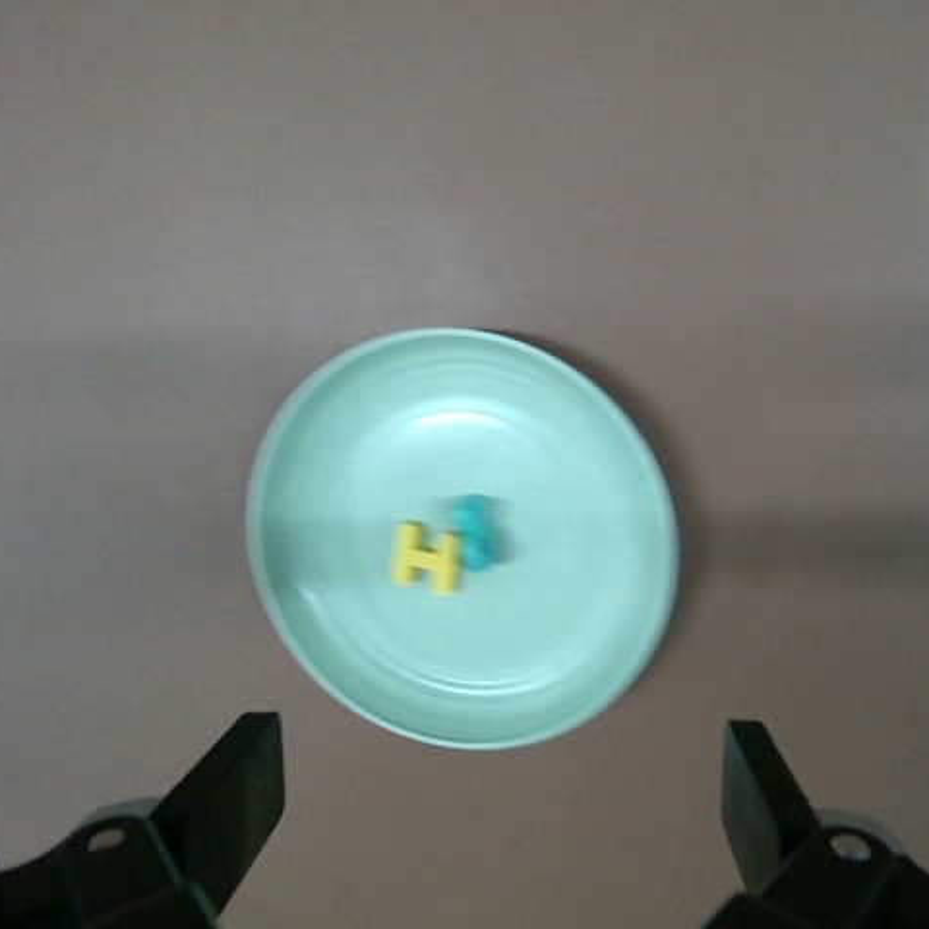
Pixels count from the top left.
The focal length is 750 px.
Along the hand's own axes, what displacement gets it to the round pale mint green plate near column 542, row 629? Right 0.6 cm / down 3.1 cm / forward 19.6 cm
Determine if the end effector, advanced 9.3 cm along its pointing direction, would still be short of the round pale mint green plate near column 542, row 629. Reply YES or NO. YES
